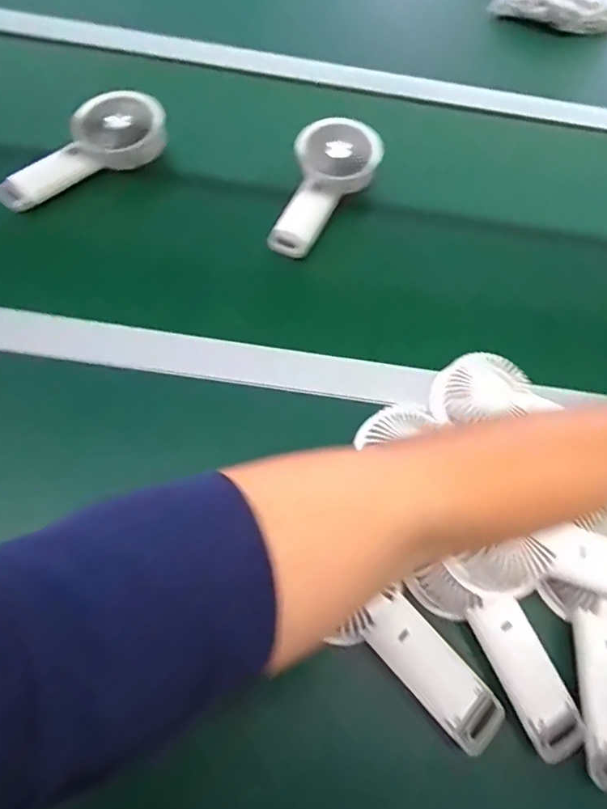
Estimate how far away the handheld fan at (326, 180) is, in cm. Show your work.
Endpoints: (353, 119), (287, 257)
Real size ~ 17.1 cm
Apparent size = sqrt((353 - 287)**2 + (257 - 119)**2) = 153 px
Focal length ~ 530 px
Depth = focal length * real size / apparent size = 530 * 17.1 / 153 = 59.2 cm
